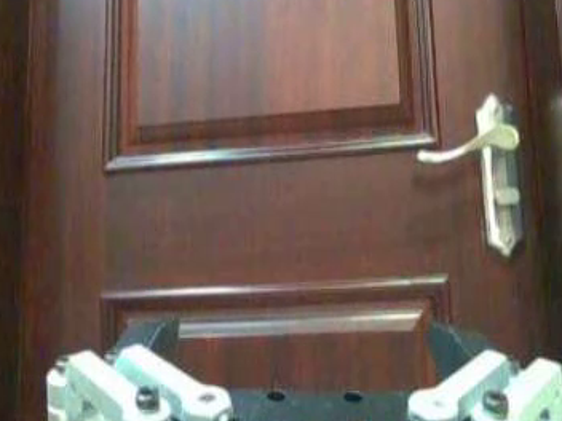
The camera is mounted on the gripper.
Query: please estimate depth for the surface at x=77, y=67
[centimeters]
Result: 72.2 cm
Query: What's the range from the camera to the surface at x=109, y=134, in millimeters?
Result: 709 mm
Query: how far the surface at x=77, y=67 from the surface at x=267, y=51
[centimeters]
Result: 27.2 cm
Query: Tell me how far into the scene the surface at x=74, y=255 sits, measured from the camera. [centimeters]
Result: 70.2 cm
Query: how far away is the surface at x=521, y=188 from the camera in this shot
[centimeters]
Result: 63.6 cm
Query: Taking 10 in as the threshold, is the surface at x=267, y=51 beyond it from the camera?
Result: yes
